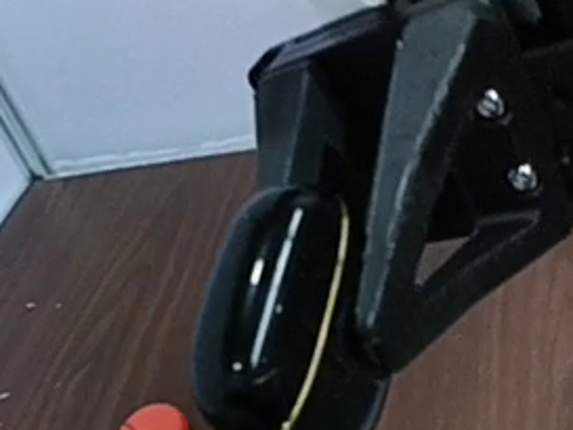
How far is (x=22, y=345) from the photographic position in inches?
23.76

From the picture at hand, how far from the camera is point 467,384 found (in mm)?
441

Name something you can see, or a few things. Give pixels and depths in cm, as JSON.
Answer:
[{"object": "charging case", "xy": [278, 332], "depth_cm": 12.1}]

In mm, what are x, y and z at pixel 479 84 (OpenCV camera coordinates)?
(42, -29, 149)

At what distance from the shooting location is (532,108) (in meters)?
0.16

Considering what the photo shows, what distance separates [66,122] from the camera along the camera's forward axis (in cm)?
85.4

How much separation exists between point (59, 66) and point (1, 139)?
0.14 metres

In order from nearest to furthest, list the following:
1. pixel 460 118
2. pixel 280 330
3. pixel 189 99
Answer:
1. pixel 280 330
2. pixel 460 118
3. pixel 189 99

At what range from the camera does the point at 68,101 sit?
83.4cm

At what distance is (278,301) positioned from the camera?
12.4cm

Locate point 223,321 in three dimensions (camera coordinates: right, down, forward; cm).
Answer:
(-1.1, 1.9, 12.5)

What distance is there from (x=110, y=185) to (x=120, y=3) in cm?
20.6

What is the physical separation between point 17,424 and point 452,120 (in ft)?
1.61

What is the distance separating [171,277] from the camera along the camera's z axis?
61.7cm

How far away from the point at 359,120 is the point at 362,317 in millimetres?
72

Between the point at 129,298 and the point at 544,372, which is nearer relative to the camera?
the point at 544,372

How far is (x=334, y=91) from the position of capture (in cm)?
18.3

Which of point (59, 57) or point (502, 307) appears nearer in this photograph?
point (502, 307)
